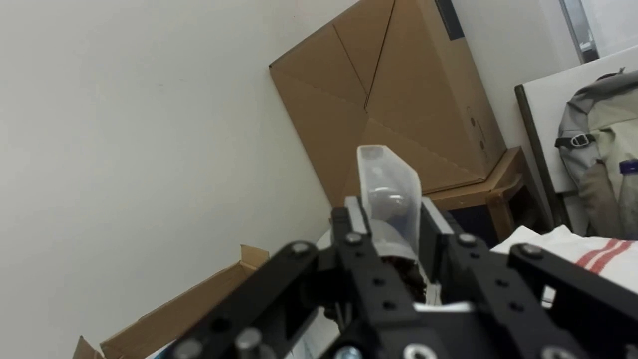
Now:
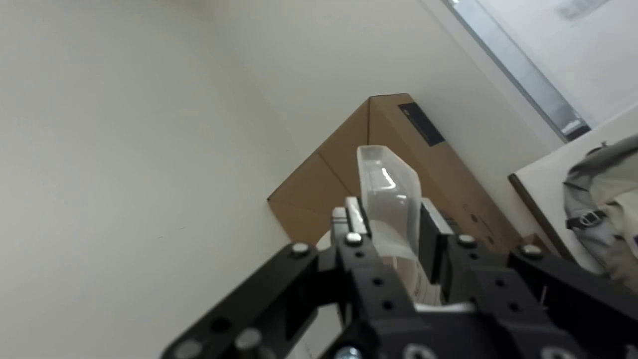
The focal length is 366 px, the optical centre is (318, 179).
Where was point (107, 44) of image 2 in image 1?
out of view
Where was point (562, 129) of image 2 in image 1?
[580, 46]
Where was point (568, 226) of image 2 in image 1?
[556, 144]
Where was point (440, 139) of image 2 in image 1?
[460, 35]
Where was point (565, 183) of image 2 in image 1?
[568, 103]
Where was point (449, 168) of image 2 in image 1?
[461, 67]
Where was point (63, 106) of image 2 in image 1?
out of view
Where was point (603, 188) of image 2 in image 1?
[602, 114]
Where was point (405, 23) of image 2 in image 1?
out of view
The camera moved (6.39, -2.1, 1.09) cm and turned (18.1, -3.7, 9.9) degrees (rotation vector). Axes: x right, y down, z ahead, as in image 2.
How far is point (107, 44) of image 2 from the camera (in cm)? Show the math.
Same point in image 1: out of view, so can't triangulate
Depth ≈ 102.0 cm
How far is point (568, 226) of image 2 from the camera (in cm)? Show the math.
Same point in image 1: (556, 144)
Lens distortion: small
Without the rotation = (556, 144) rotated by (-18.1, 3.7, -9.9) degrees = (592, 216)
Parallax in x = 592 - 568 = 24 px
Pixels from centre = 592 - 318 = 274 px
Depth = (focal length · move right - pixels from centre · move ahead) / parallax = (366 · 6.39 - 274 · 1.09) / 24 = (2338.74 - 298.66) / 24 = 2040.08 / 24 = 85.0 cm
